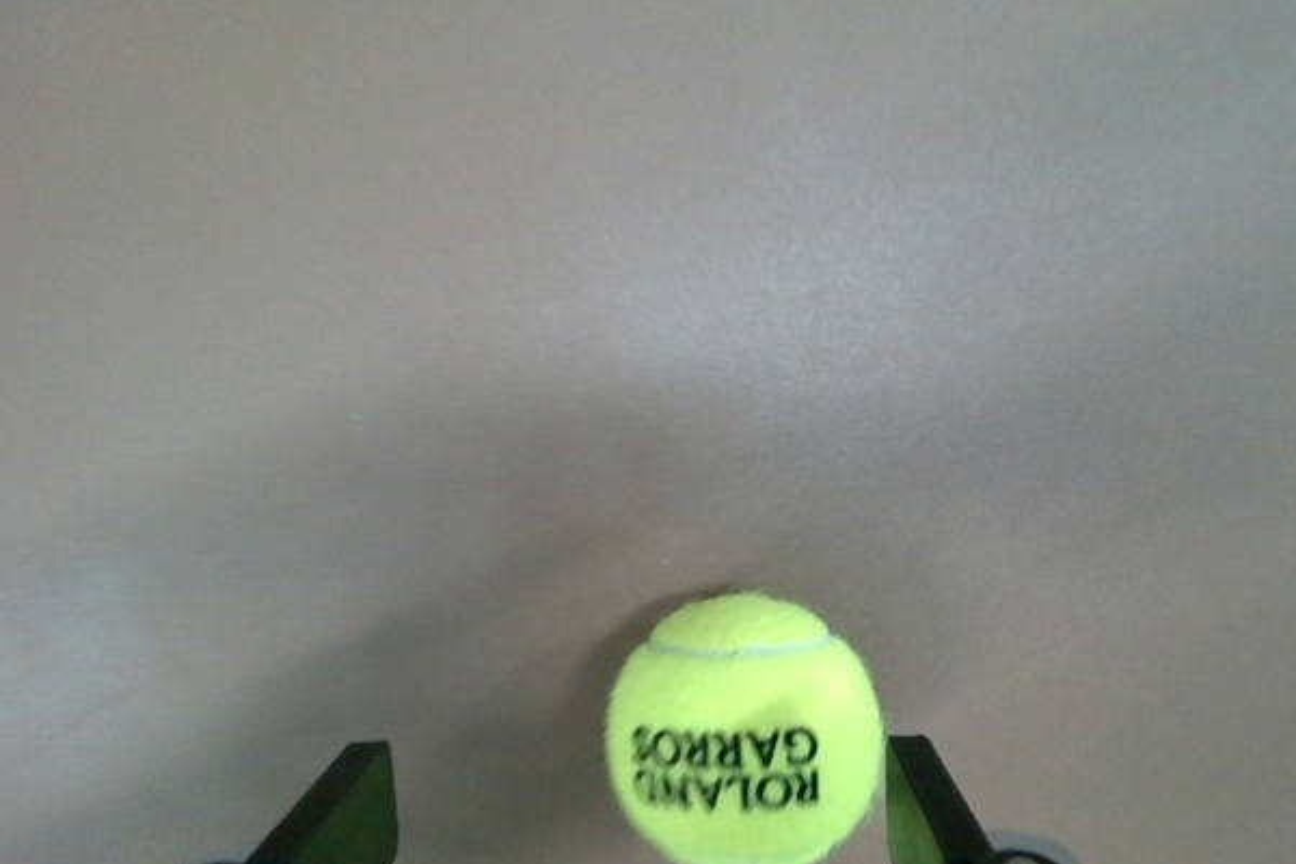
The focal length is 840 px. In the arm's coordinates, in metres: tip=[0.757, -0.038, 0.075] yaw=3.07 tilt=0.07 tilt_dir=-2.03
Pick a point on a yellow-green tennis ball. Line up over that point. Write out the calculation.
Yellow-green tennis ball: pixel (741, 722)
Where the gripper would land: (646, 688)
Gap right in the picture ≈ 0.022 m
Gap up in the picture ≈ -0.004 m
Picture right, in the arm's axes = (cos(yaw), sin(yaw)) = (cos(3.07), sin(3.07)) = (-0.997, 0.072)
Picture up, in the arm's axes = (-sin(yaw), cos(yaw)) = (-0.072, -0.997)
Move = gap right × picture right + gap up × picture up = 0.022 × (-0.997, 0.072) + (-0.004) × (-0.072, -0.997) = (-0.022, 0.006) m
Target = tip + move = (0.757, -0.038) + (-0.022, 0.006) = (0.735, -0.032) m
Length of the move = √((-0.022)² + 0.006²) = 0.023 m
Already lined up (within 0.02 m)? 0.023 ≥ 0.02, so no
